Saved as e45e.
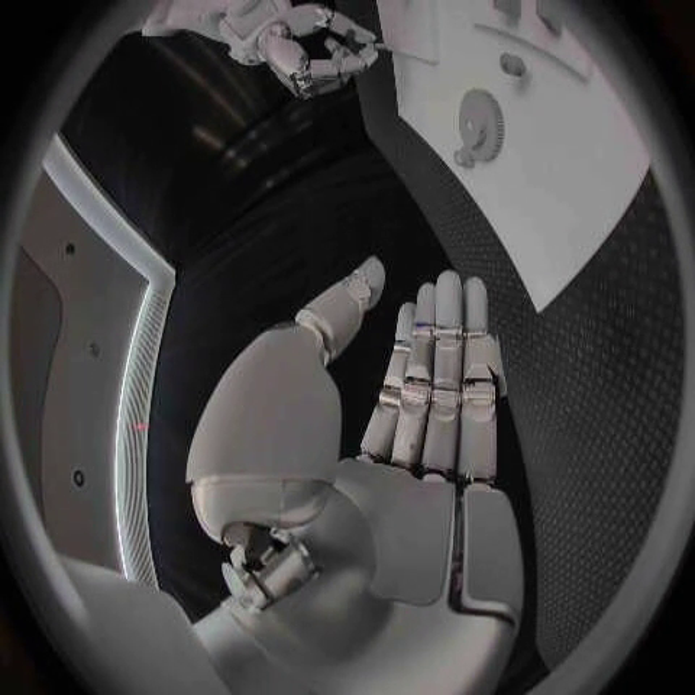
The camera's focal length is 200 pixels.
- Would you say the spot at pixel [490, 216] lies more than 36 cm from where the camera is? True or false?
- False
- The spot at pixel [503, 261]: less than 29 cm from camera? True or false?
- True
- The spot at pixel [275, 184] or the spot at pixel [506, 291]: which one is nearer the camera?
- The spot at pixel [506, 291]
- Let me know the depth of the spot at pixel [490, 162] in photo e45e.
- About 13.6 cm
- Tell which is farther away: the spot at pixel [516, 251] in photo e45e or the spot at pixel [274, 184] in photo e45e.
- The spot at pixel [274, 184] in photo e45e
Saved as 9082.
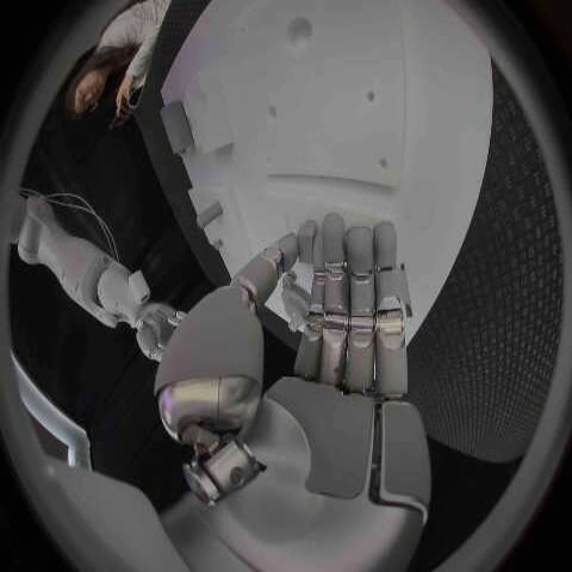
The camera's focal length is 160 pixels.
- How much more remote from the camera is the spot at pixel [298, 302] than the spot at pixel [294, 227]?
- About 6.7 cm
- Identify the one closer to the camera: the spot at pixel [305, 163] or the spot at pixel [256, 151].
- The spot at pixel [305, 163]
